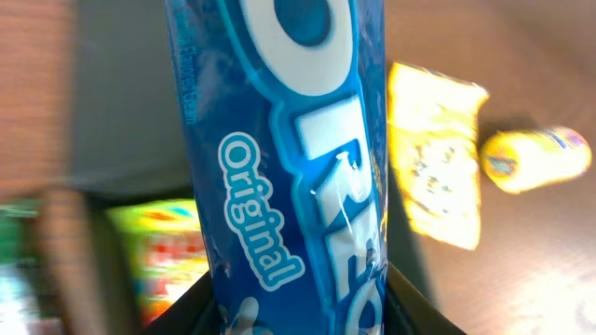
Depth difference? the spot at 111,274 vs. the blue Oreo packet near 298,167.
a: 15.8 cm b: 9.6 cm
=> a
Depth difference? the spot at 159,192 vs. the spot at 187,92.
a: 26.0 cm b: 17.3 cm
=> b
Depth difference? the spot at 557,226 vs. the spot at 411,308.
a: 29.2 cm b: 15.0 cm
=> a
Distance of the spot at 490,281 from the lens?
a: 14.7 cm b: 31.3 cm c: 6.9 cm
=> b
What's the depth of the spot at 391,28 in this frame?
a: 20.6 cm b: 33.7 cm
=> b
